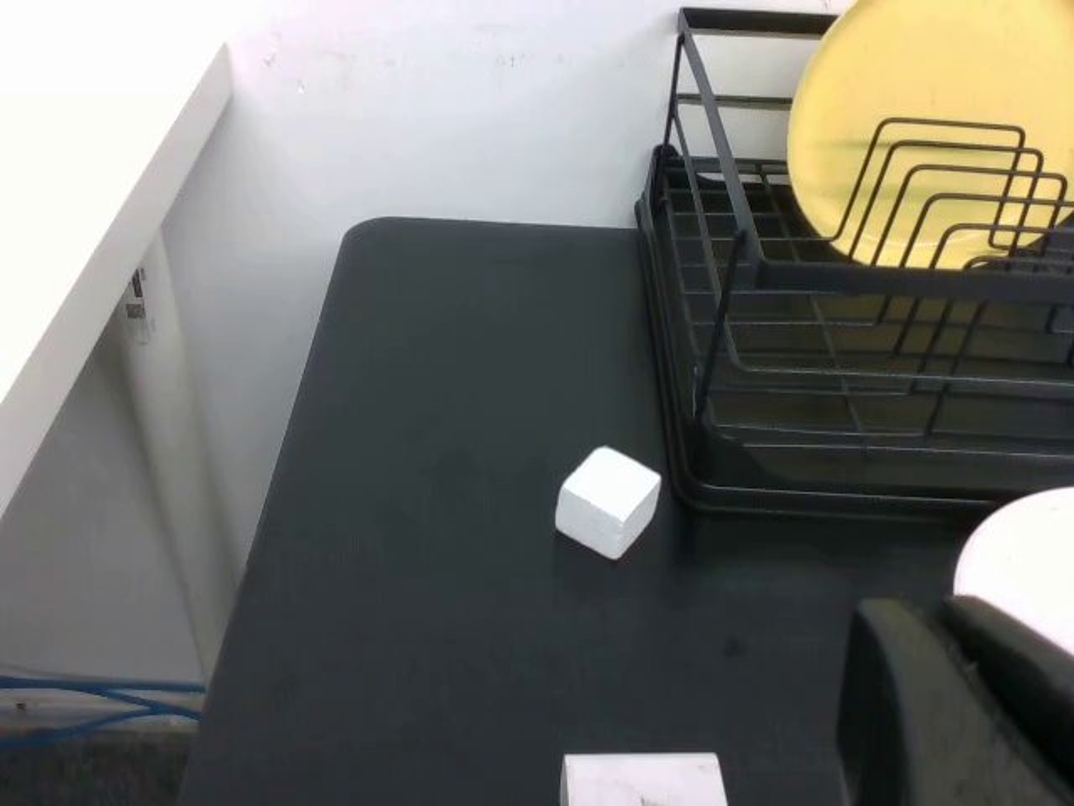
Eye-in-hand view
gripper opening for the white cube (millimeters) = 45
